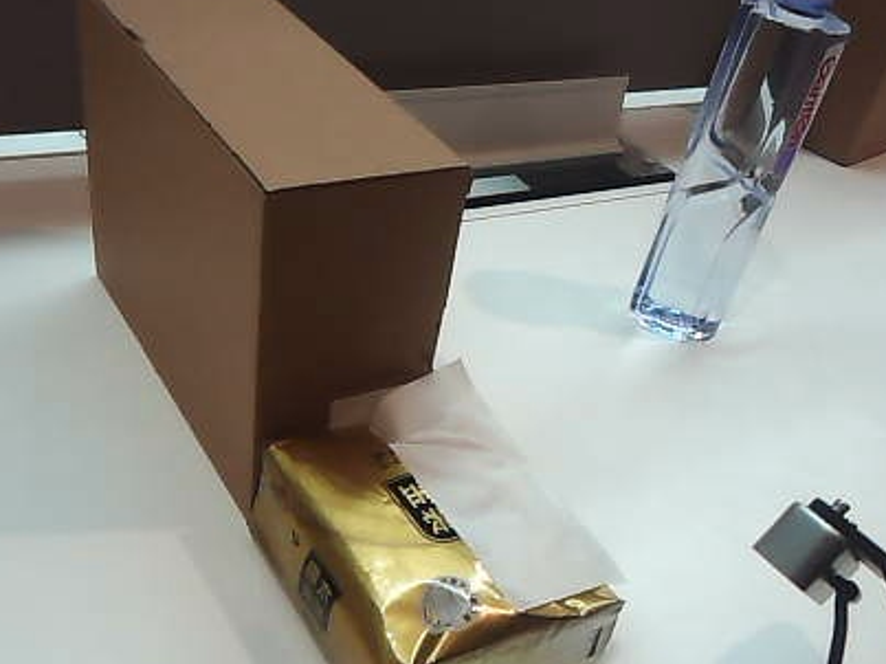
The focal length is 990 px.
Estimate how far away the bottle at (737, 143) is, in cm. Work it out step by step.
Physical size ~ 5.9 cm
Endpoints: (695, 126), (788, 164)
Size in pixels = sqrt((788 - 695)**2 + (164 - 126)**2) = 100 px
Depth = focal length * physical size / size in pixels = 990 * 5.9 / 100 = 58.4 cm
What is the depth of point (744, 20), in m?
0.560
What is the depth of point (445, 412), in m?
0.455
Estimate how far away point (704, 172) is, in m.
0.607
